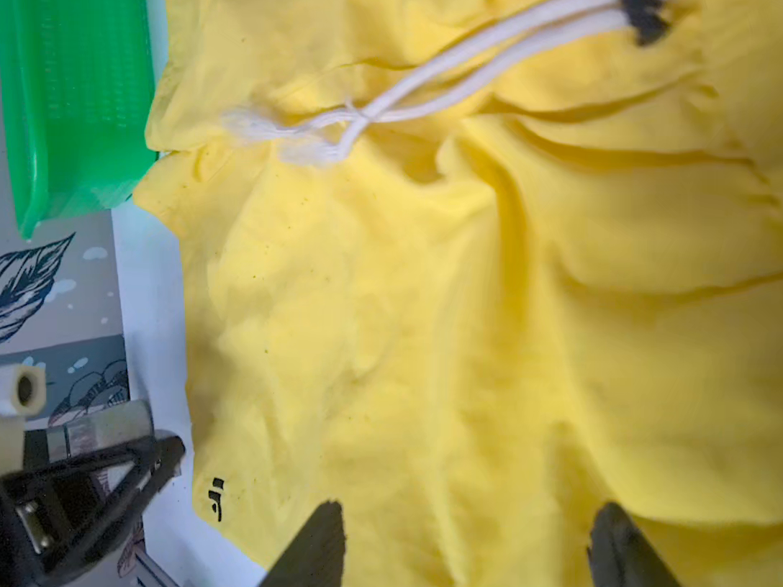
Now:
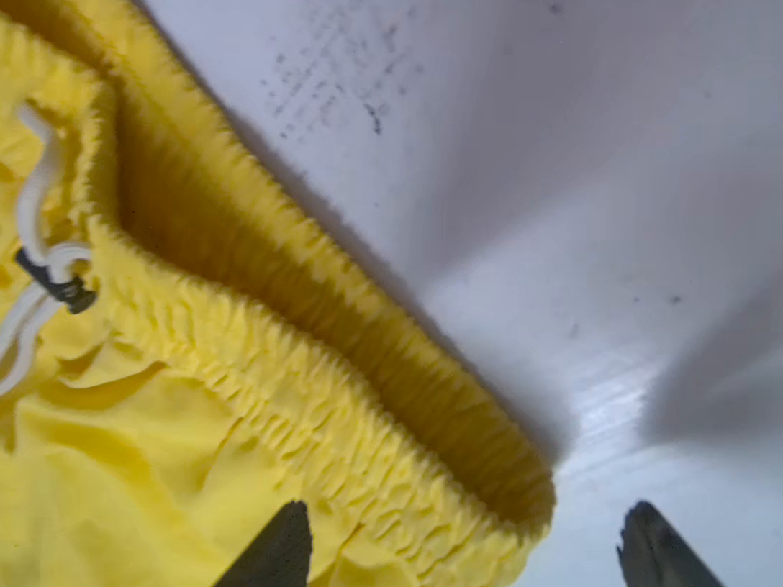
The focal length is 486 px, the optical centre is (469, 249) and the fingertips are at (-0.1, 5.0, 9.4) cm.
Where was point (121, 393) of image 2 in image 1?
[603, 164]
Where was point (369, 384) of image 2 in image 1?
out of view
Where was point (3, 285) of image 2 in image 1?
out of view
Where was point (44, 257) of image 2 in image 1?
out of view
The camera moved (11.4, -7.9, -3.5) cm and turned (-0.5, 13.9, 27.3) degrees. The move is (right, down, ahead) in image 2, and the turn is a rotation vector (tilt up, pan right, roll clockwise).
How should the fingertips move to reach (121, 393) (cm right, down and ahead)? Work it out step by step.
Same point in image 1: (603, 164)
Lens distortion: small
Without the rotation = (603, 164) rotated by (0.5, -13.9, -27.3) degrees = (433, 138)
Parallax in x = 433 - 121 = 312 px
Pixels from centre = 433 - 469 = -36 px
Depth = (focal length × move right - pixels from centre × move ahead) / parallax = (486 × 11.4 - (-36) × (-3.5)) / 312 = (5540.4 - 126) / 312 = 5414.4 / 312 = 17.4 cm
Right of the camera ≈ -12.5 cm
Down from the camera ≈ 4.8 cm
From the fingertips = (right, down, depth) - fingertips = (-12.5, 4.8, 17.4) - (-0.1, 5.0, 9.4) = (-12.4, -0.2, 8.0) cm
Between the fingers? no
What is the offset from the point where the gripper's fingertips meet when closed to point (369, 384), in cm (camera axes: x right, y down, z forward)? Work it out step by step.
Same point in image 1: out of view, so can't triangulate
Depth ≈ 12.7 cm
Right of the camera ≈ -2.6 cm
Down from the camera ≈ 3.3 cm
From the fingertips = (right, down, depth) - fingertips = (-2.6, 3.3, 12.7) - (-0.1, 5.0, 9.4) = (-2.5, -1.7, 3.3) cm
Between the fingers? no
